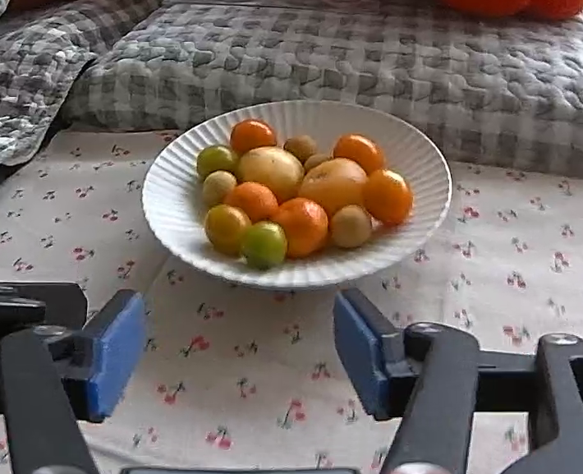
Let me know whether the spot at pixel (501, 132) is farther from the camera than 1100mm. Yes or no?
no
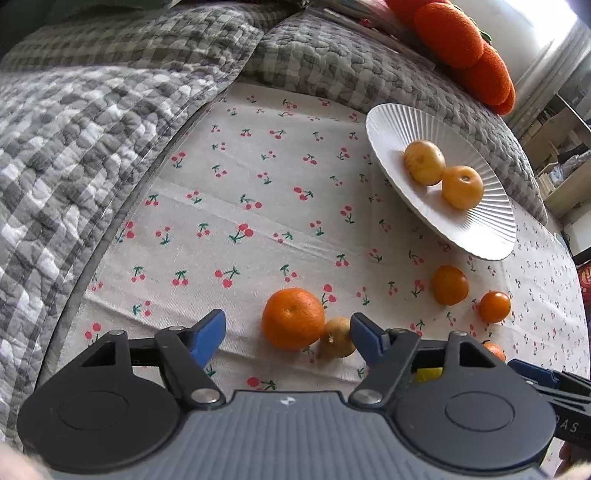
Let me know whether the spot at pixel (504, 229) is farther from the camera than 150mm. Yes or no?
yes
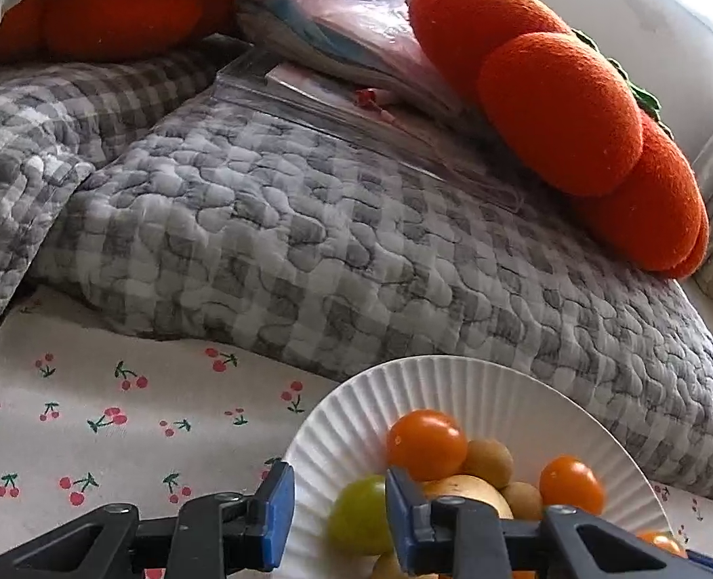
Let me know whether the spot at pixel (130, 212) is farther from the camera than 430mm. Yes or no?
no
